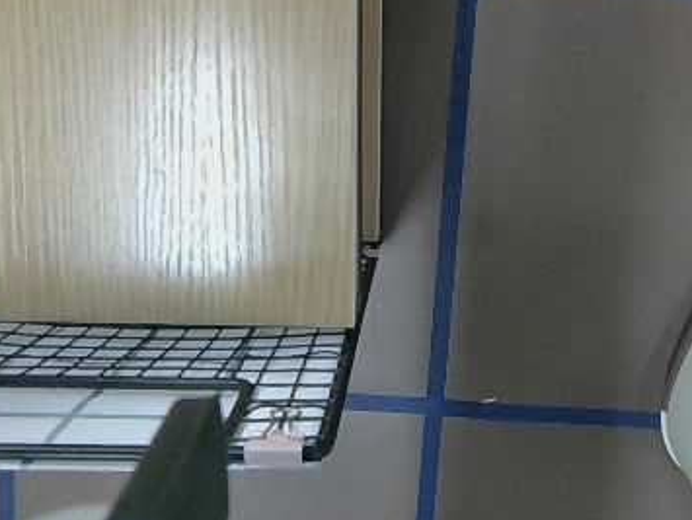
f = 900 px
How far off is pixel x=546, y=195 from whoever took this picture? about 47.6 cm
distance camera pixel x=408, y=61 about 46.4 cm
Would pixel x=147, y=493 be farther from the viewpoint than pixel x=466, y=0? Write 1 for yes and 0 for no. 0
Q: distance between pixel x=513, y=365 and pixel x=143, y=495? about 39.3 cm
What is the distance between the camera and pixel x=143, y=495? about 12.2 cm
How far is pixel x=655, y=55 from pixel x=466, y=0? about 10.4 cm
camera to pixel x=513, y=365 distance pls about 49.5 cm
